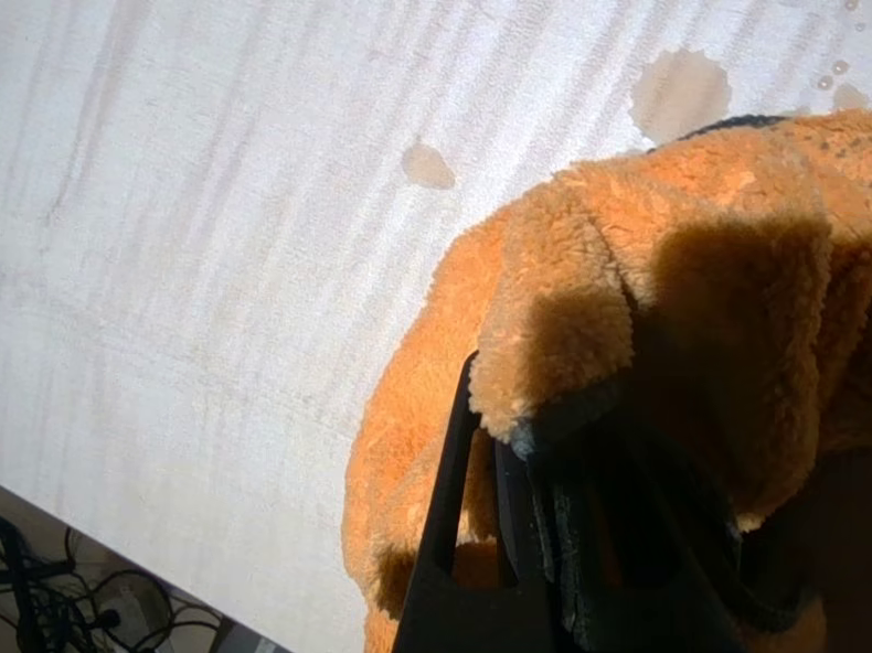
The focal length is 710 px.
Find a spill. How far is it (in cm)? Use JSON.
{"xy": [682, 86], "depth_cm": 16.0}
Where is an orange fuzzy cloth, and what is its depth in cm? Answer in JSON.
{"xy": [850, 279], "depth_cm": 11.7}
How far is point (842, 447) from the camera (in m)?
0.16
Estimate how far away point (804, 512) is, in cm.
16.4
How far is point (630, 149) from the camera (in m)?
0.17
